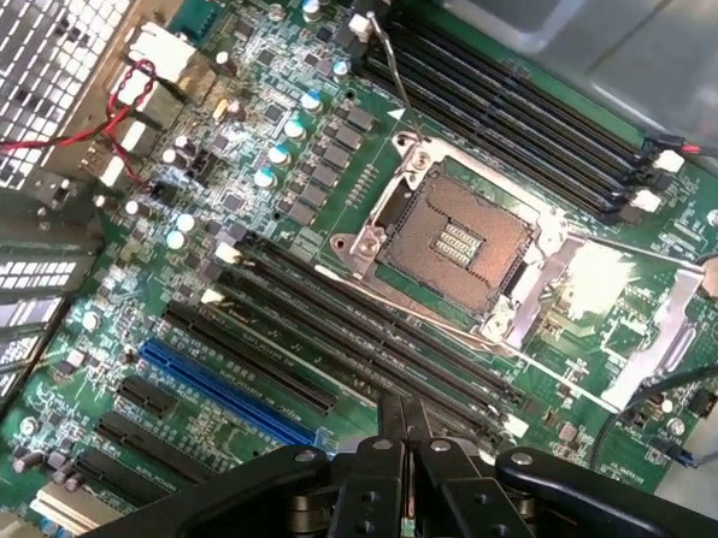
The spot at pixel (515, 244) lies at roughly 22.0 cm from the camera.
The open processor socket at (455, 236) and the spot at pixel (680, 382) are 11.2 cm apart.
The depth of the spot at pixel (680, 382) is 19.3 cm.
The real-world distance between the spot at pixel (515, 244) and the spot at pixel (651, 118) is approximately 8.2 cm.
Depth-wise, the spot at pixel (623, 457) exceeds the spot at pixel (11, 199) by 3.5 cm.
From where the picture was taken, the spot at pixel (301, 148) is about 22.4 cm away.
The z-distance from the camera to the open processor socket at (455, 236) is 22.3 cm.
